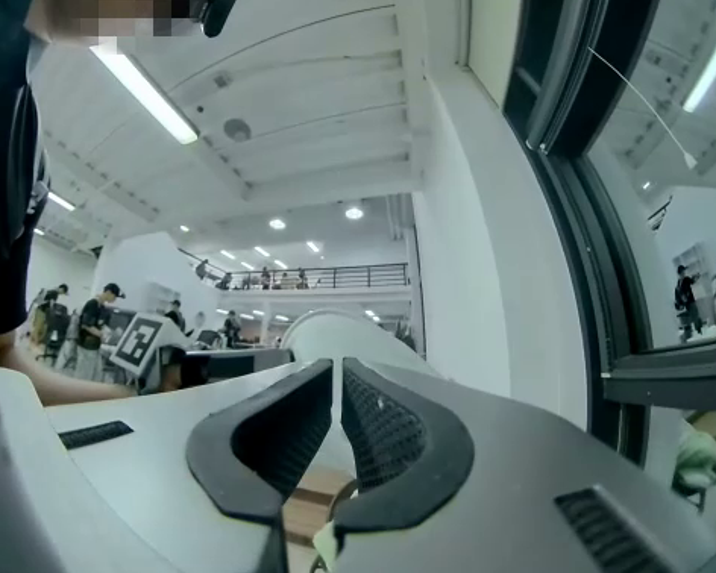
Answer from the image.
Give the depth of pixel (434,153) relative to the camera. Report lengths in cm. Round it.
Pixel (434,153) sits about 128 centimetres away.

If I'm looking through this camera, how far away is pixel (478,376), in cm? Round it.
81 centimetres from the camera.

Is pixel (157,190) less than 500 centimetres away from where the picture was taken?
yes

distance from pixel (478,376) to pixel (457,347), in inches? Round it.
It's about 15 inches.

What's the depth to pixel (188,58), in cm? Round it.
Roughly 82 centimetres from the viewpoint.

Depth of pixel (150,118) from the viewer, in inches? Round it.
47 inches, roughly.

